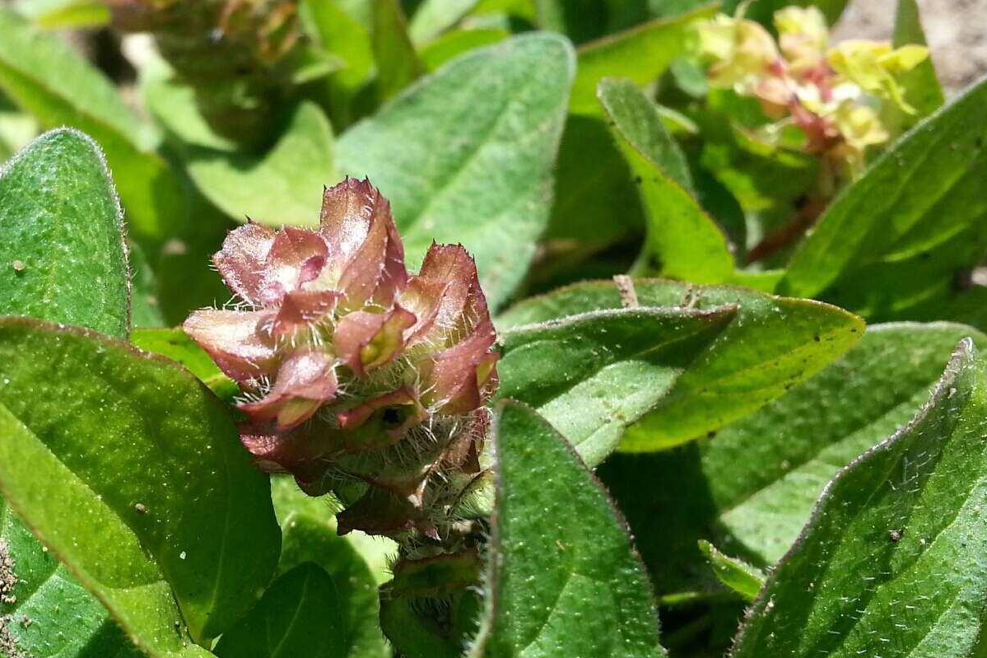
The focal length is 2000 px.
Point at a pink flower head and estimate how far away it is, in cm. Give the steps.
Location: (356, 359)
Edges: (258, 224), (444, 511)
Size in the image = √((444 − 258)² + (511 − 224)²) = 342 px
Actual size ≈ 1.9 cm
Distance from the camera = focal length × actual size / size in the image = 2000 × 1.9 / 342 = 11.1 cm
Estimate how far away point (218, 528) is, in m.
0.114
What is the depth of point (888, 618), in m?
0.113
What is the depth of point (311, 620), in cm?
12.0
